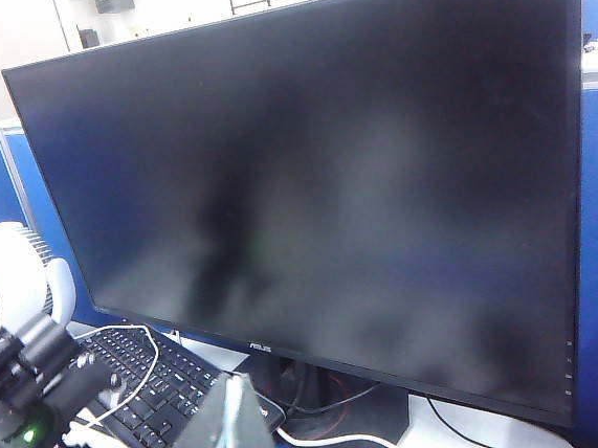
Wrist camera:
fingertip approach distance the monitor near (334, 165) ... 10.0 in
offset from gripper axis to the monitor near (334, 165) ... right: 1.8 in and down: 3.4 in
